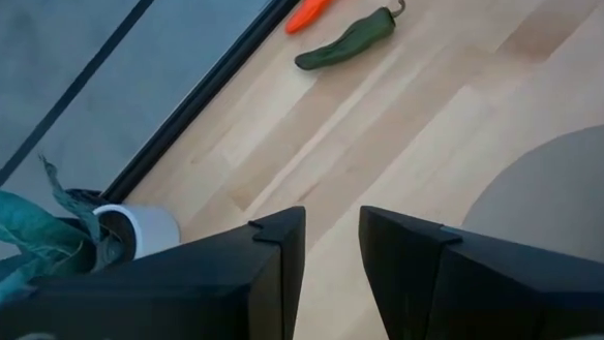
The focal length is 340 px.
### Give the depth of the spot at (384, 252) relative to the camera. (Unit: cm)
about 8.6 cm

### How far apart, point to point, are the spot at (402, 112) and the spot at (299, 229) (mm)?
about 345 mm

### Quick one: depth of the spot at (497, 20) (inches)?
about 15.4 in

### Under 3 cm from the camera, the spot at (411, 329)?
nope

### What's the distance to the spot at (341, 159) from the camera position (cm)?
about 40.8 cm

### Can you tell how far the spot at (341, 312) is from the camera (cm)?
about 37.9 cm

